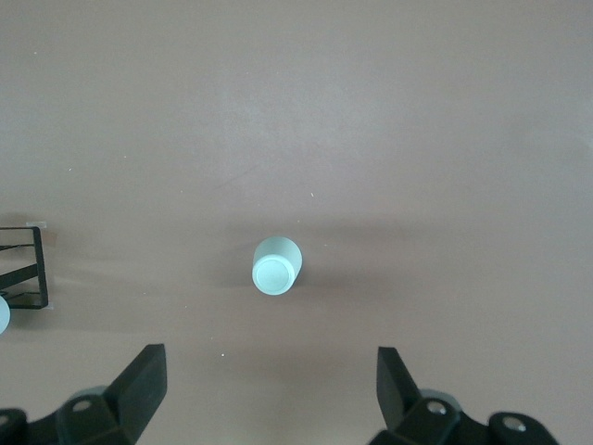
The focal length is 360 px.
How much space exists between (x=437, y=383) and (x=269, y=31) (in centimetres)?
60.5

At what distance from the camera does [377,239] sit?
0.550 meters

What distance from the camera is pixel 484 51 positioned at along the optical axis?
0.506 m

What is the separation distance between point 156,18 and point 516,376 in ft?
2.569

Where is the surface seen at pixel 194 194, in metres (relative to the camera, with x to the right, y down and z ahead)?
(-0.159, -0.045, 0.544)

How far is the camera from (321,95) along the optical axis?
1.701 ft

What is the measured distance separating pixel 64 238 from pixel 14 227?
0.253 feet

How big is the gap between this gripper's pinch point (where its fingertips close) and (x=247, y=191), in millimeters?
399

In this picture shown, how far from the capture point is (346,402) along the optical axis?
0.593m

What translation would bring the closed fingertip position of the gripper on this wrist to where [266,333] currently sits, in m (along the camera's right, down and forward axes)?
(-0.041, 0.116, 0.413)

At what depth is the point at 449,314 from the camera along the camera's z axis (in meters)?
0.567

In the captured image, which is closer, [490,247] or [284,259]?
[284,259]

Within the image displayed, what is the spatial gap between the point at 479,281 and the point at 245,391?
1.373 ft

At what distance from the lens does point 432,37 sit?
19.84 inches

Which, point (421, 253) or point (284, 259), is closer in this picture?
point (284, 259)

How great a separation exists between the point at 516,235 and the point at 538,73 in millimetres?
235

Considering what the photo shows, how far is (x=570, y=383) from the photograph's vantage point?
0.580 meters

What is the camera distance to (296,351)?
1.904ft

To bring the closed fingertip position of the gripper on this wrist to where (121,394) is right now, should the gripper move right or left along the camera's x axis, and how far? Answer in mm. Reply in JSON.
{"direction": "left", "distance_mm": 46}

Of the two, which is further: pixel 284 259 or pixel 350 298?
pixel 350 298

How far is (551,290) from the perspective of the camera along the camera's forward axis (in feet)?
1.829

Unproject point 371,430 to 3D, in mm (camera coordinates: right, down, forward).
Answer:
(122, 348, 600)

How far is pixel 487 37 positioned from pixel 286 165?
338mm

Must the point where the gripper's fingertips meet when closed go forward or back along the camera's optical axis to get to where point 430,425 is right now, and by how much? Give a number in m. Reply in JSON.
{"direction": "back", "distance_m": 0.067}

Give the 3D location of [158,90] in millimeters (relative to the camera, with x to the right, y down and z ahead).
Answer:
(-205, -195, 521)
